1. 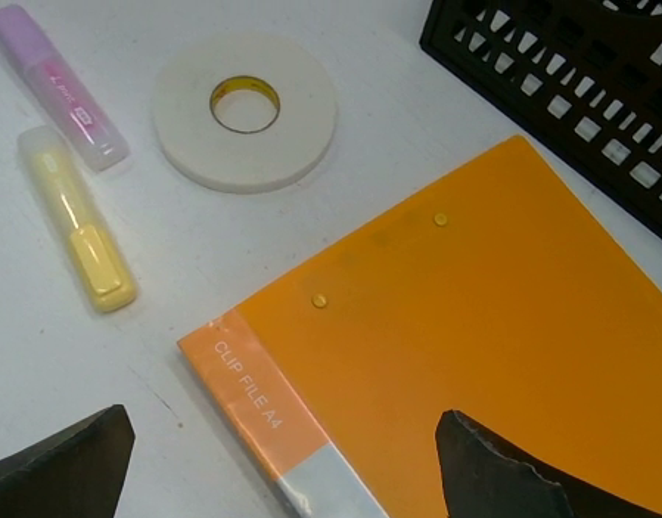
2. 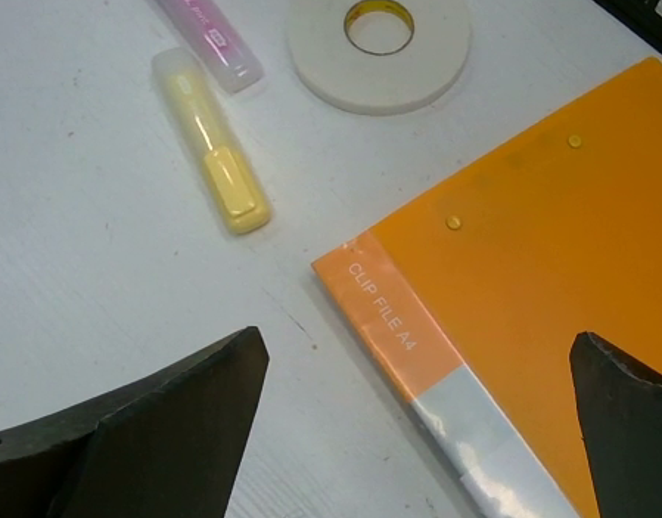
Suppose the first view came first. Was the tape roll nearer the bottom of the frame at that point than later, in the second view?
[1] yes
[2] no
[1] yes
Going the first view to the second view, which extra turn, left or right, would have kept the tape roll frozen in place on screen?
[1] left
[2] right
[2] right
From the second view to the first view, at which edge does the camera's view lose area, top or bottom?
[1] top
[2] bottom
[2] bottom
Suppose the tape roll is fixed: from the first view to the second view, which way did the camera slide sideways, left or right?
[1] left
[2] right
[1] left
